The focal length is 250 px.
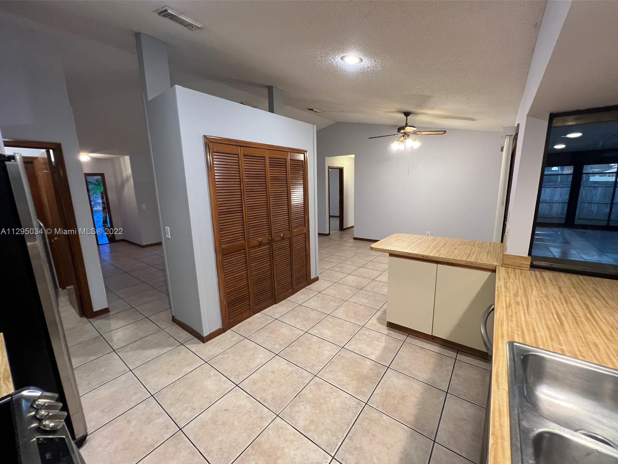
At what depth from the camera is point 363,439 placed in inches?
58.6

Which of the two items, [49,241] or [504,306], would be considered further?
[49,241]

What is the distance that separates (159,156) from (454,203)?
5.32 m

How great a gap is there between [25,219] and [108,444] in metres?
1.37

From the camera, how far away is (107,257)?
217 inches

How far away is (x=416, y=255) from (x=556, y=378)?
1369mm

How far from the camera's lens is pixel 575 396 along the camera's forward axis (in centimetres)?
92

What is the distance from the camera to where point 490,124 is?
3.92 meters

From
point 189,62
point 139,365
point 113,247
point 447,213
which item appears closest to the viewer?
point 139,365

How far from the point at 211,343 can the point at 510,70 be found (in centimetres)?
335

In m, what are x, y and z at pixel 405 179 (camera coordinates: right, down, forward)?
(2.21, -1.20, 5.66)

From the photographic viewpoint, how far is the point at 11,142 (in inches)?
90.2

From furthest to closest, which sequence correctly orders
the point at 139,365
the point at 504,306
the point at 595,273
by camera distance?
1. the point at 139,365
2. the point at 595,273
3. the point at 504,306

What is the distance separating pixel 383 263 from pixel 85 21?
4.71 m

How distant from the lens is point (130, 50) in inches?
93.2

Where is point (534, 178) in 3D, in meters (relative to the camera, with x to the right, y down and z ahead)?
(1.58, -0.38, 1.74)

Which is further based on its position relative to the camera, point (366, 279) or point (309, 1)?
point (366, 279)

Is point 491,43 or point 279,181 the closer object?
point 491,43

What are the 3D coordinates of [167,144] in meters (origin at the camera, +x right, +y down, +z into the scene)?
(-1.25, -0.77, 2.20)

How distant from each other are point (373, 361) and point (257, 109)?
105 inches

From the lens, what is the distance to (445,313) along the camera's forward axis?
7.37 ft

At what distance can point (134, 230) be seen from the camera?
6384 mm

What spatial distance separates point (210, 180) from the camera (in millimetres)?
2280
